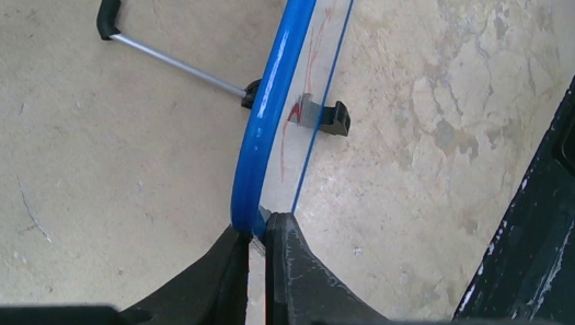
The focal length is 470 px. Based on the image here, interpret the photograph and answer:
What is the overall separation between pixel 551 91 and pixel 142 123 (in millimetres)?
371

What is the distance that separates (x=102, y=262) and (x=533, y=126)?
0.371 metres

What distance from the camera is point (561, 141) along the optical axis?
1.381 ft

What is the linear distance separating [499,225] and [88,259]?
313 mm

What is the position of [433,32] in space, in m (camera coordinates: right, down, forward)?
(0.121, -0.108, 0.385)

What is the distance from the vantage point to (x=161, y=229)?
280 millimetres

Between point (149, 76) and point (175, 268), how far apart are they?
118 millimetres

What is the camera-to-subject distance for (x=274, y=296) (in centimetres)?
8.5

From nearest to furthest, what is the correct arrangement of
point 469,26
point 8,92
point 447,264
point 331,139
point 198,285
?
1. point 198,285
2. point 8,92
3. point 331,139
4. point 447,264
5. point 469,26

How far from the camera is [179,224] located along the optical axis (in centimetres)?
28.5

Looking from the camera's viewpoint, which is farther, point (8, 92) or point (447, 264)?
point (447, 264)

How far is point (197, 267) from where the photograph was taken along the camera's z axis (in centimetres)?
9.8

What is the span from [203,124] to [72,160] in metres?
0.079

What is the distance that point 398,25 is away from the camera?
371mm

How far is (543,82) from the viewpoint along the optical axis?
1.417 ft

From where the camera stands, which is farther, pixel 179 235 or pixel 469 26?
pixel 469 26

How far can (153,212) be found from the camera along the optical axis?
280mm

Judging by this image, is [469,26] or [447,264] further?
[469,26]

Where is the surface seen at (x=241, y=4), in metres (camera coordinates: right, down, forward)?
(-0.032, -0.108, 0.319)

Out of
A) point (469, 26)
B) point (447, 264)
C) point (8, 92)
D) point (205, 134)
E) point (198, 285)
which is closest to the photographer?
point (198, 285)

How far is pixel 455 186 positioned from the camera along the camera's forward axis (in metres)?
0.374

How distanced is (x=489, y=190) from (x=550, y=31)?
0.183 metres

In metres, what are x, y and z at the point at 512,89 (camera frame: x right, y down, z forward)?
(0.200, -0.066, 0.414)
